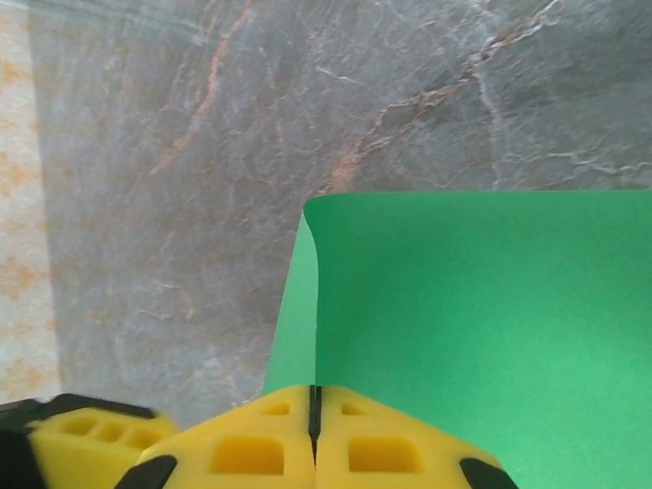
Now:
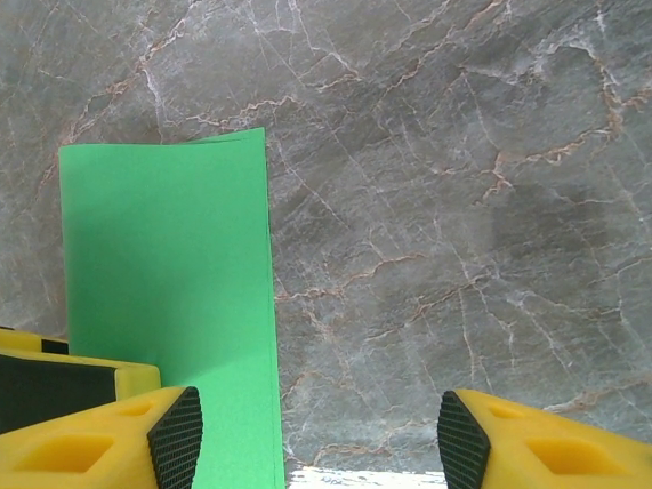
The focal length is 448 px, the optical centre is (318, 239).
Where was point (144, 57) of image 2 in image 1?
[478, 56]
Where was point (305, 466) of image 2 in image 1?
out of view
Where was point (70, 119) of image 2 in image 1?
[354, 133]
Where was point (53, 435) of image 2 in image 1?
on the gripper
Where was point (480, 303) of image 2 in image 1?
out of view
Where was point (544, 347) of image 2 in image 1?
out of view
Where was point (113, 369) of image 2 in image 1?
moved
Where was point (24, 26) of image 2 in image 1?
[302, 13]
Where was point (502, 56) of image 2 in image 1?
out of view
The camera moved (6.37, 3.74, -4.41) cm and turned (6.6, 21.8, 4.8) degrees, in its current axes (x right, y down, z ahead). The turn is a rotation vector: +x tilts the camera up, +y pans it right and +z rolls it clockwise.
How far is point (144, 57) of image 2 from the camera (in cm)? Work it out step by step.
Match in image 1: (478, 56)
Lens distortion: small
With the camera's turn undone = (478, 56) rotated by (-6.6, -21.8, -4.8) degrees = (286, 117)
Disparity in x = 286 − 144 = 142 px
Pixels from centre = 286 − 318 = -32 px
Depth = (focal length × move right − pixels from centre × move ahead) ÷ disparity = (448 × 6.37 − (-32) × (-4.41)) ÷ 142 = (2853.76 − 141.12) ÷ 142 = 2712.64 ÷ 142 = 19.1 cm
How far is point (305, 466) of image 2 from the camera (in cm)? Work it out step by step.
Match in image 1: out of view, so can't triangulate
Depth by eye ≈ 15.8 cm
